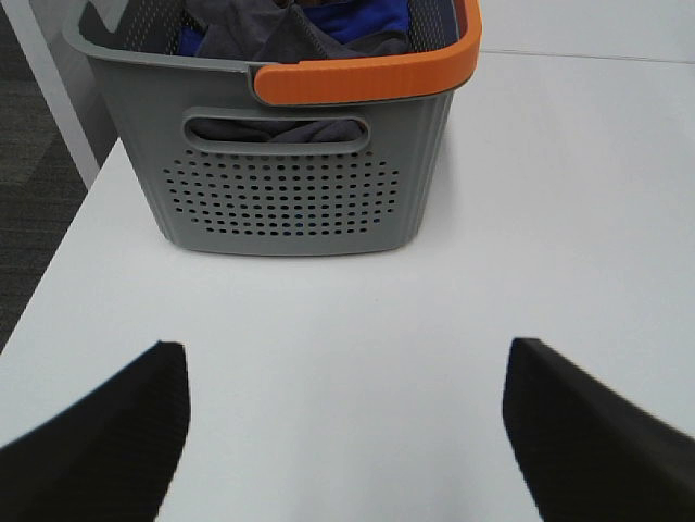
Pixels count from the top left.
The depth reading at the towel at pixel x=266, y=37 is 52cm.
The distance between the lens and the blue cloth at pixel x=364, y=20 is 58cm.
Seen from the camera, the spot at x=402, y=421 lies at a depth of 37cm.
